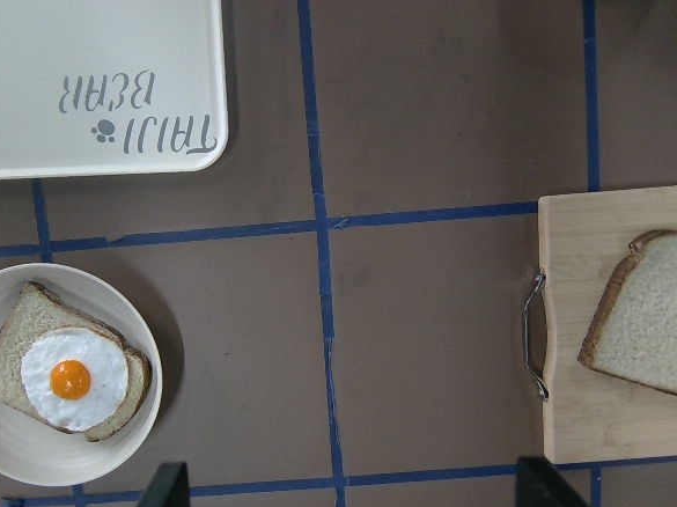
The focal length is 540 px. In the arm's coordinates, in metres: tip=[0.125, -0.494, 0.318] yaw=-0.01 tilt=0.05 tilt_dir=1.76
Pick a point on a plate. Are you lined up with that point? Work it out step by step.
Plate: pixel (14, 445)
Spot straight below the gripper: (327, 321)
Offset right in the picture ≈ -0.284 m
Offset up in the picture ≈ -0.105 m
Picture right, in the arm's axes = (cos(yaw), sin(yaw)) = (cos(-0.01), sin(-0.01)) = (1.000, -0.010)
Picture up, in the arm's axes = (-sin(yaw), cos(yaw)) = (0.010, 1.000)
Move = offset right * picture right + offset up * picture up = -0.284 * (1.000, -0.010) + (-0.105) * (0.010, 1.000) = (-0.285, -0.102) m
New position = tip + move = (0.125, -0.494) + (-0.285, -0.102) = (-0.160, -0.596) m
Distance to move = sqrt((-0.285)^2 + (-0.102)^2) = 0.303 m
Lined up (within 0.02 m)? 0.303 >= 0.02, so no
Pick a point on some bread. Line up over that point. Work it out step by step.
Bread: pixel (37, 313)
Spot straight below the gripper: (327, 321)
Offset right in the picture ≈ -0.247 m
Offset up in the picture ≈ 0.017 m
Picture right, in the arm's axes = (cos(yaw), sin(yaw)) = (cos(-0.01), sin(-0.01)) = (1.000, -0.010)
Picture up, in the arm's axes = (-sin(yaw), cos(yaw)) = (0.010, 1.000)
Move = offset right * picture right + offset up * picture up = -0.247 * (1.000, -0.010) + 0.017 * (0.010, 1.000) = (-0.247, 0.019) m
New position = tip + move = (0.125, -0.494) + (-0.247, 0.019) = (-0.122, -0.475) m
Distance to move = sqrt((-0.247)^2 + 0.019^2) = 0.248 m
Lined up to begin with (within 0.02 m)? 0.248 >= 0.02, so no
